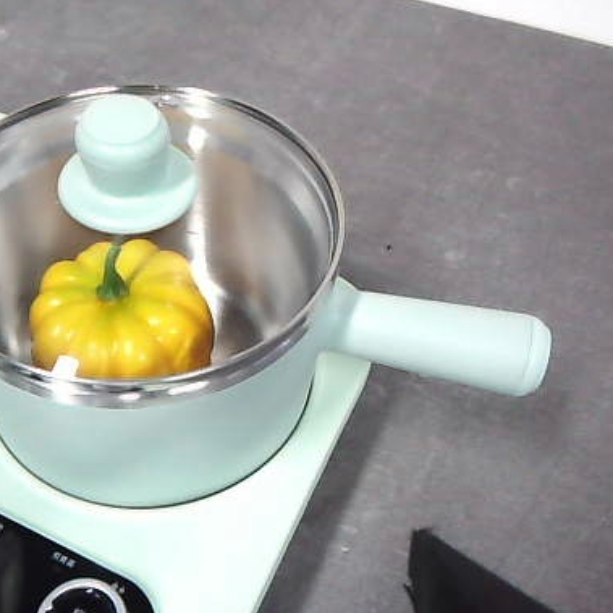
Q1. With pixel rows counted downward from the top edge, which has the smaller row number, the lid near x=128, y=175 or the pumpkin near x=122, y=311?
[A] the pumpkin
[B] the lid
A1. [B] the lid

Q2. With the camera turning rightward, would whatever is at the centre of the current view leave the shot later or earlier than the lid near x=128, y=175?
[A] later
[B] earlier
A2. [A] later

